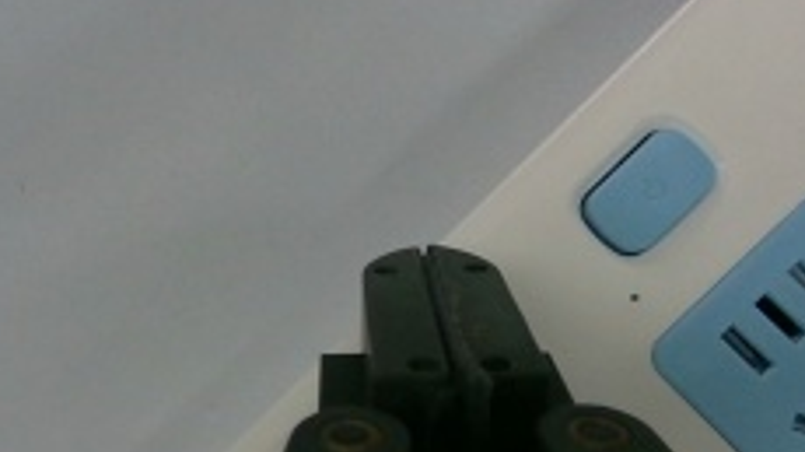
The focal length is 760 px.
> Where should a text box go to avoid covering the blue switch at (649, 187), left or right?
Left
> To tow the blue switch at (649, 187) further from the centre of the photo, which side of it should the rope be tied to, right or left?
Right
